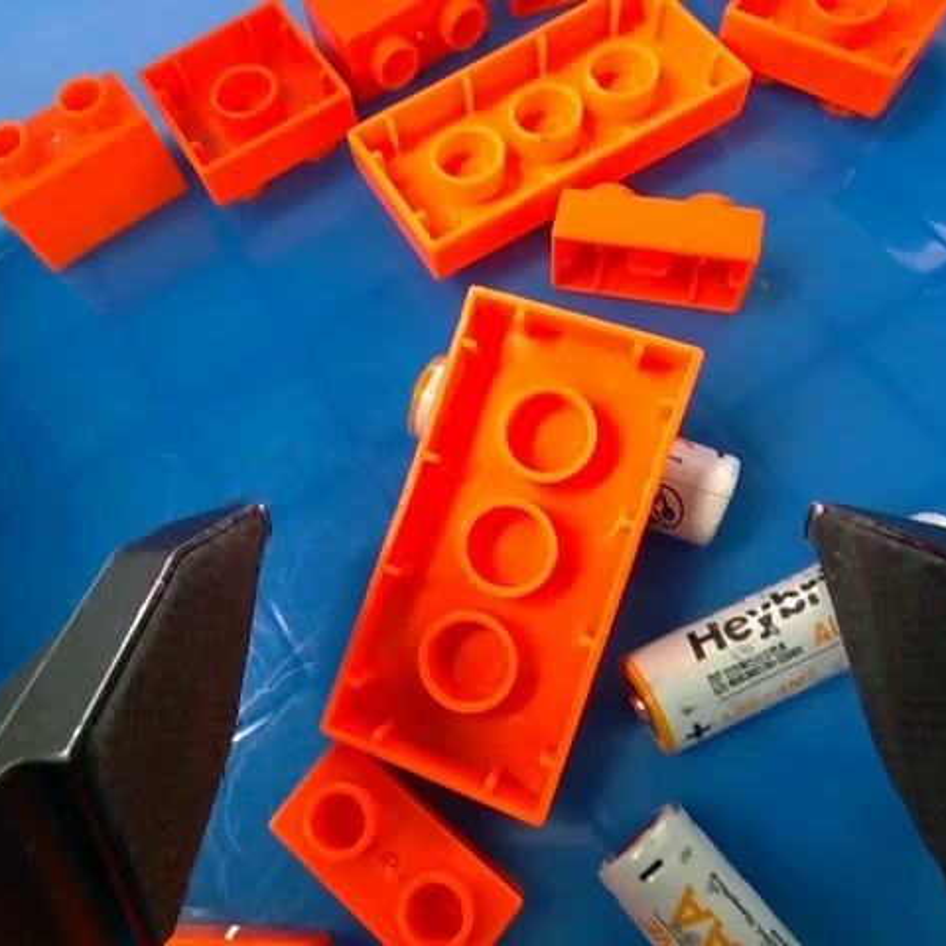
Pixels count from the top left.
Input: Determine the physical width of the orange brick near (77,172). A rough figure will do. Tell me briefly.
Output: About 3 cm across.
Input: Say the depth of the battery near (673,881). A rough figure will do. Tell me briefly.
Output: It's 10 cm away.
